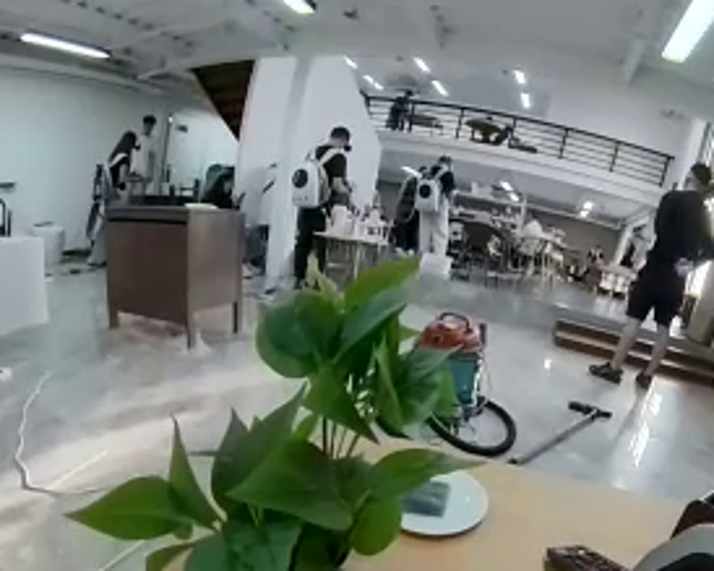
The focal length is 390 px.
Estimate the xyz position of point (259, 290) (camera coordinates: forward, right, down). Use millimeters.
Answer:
(4121, -931, 33)

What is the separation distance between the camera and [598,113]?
4.400 m

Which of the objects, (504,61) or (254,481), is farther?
(504,61)

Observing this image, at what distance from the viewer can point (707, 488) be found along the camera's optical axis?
3.455ft

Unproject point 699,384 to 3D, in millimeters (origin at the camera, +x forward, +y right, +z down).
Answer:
(2589, 3049, 744)

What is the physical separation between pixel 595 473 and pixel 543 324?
2867 mm

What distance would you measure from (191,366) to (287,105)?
11.953ft

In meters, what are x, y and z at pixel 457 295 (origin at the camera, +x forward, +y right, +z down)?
(4.291, 1.053, 0.088)

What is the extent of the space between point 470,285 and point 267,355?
429.2cm

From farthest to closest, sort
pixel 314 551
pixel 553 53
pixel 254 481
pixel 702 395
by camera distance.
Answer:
pixel 553 53, pixel 702 395, pixel 314 551, pixel 254 481

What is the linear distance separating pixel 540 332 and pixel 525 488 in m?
3.641

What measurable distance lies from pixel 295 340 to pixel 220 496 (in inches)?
4.93

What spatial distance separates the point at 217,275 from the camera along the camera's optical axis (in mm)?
2558

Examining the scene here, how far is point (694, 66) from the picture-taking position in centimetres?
265.7

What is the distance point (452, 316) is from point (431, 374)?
4.703ft

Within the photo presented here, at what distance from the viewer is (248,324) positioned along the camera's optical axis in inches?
117.15

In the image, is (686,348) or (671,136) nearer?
(686,348)

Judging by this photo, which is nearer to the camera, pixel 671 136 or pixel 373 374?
pixel 373 374

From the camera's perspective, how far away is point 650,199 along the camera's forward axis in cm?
417.6

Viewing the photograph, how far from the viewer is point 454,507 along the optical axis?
44.4cm

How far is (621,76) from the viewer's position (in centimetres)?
317.4

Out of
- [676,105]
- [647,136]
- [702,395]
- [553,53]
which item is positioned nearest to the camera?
[702,395]

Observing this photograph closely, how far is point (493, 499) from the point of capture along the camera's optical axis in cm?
46.6
